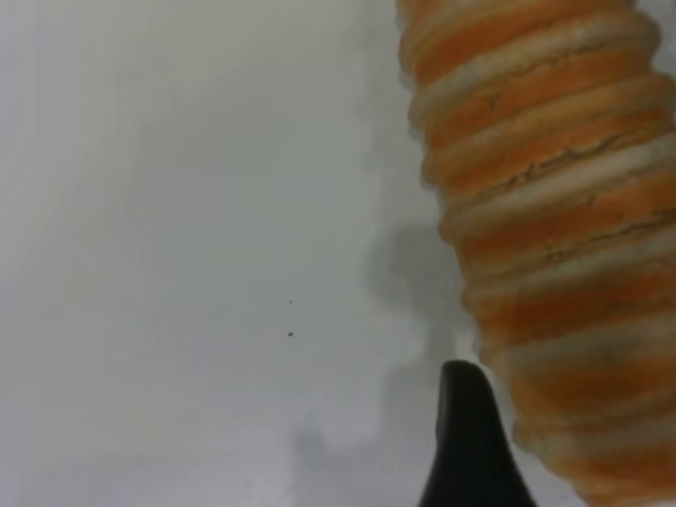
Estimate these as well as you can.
- please estimate depth for pixel 486,155
Tell me briefly.
- 15.3 centimetres, roughly.
- Estimate the depth separation of pixel 17,54 relative to pixel 606,131. Tell me briefly.
- Around 9.1 centimetres deeper.
- Next: pixel 11,67 or pixel 513,338, which is closer to the camera? Tell me briefly.
- Should be pixel 513,338.
- Tell me how far into the scene pixel 189,198 sits, measured from the camera. Tell me briefly.
- Close to 21.7 centimetres.
